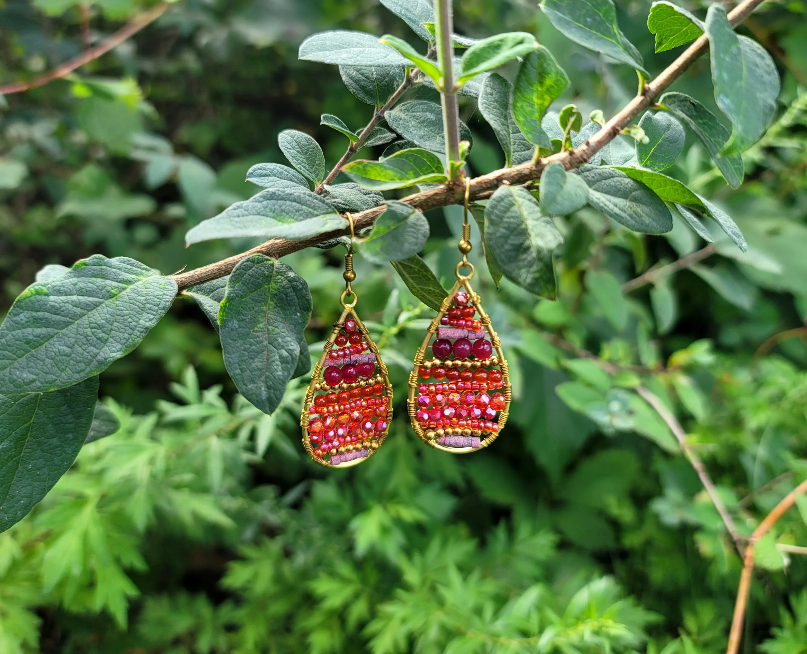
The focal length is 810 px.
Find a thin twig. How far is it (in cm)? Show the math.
Location: (694, 462)
Edge pixels: (642, 386), (742, 549)
Size in pixels = √((742 − 642)² + (549 − 386)²) = 191 px
Physical size ≈ 7.3 cm
Distance = focal length × physical size ÷ size in pixels = 810 × 7.3 ÷ 191 = 31.0 cm
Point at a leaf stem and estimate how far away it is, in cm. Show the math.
Location: (365, 131)
Edge pixels: (317, 191), (411, 73)
Size in pixels = √((411 − 317)² + (191 − 73)²) = 151 px
Physical size ≈ 3.4 cm
Distance = focal length × physical size ÷ size in pixels = 810 × 3.4 ÷ 151 = 18.2 cm
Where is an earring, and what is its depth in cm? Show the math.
Location: (460, 369)
Edge pixels: (455, 452), (467, 180)
Size in pixels = √((467 − 455)² + (452 − 180)²) = 272 px
Physical size ≈ 6.2 cm
Distance = focal length × physical size ÷ size in pixels = 810 × 6.2 ÷ 272 = 18.5 cm
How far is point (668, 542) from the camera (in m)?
0.336
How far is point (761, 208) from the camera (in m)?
0.435
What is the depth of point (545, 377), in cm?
39.9
